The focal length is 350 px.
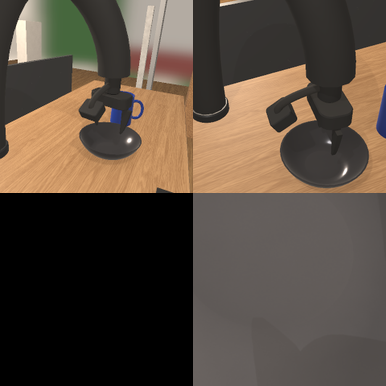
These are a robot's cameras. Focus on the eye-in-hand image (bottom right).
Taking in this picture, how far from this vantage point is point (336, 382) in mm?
159

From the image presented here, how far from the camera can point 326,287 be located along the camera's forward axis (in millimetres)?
148

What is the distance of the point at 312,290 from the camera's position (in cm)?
14.9

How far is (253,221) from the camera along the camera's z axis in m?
0.132

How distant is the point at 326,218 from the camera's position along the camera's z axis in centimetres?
13.1

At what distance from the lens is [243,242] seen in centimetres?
13.7
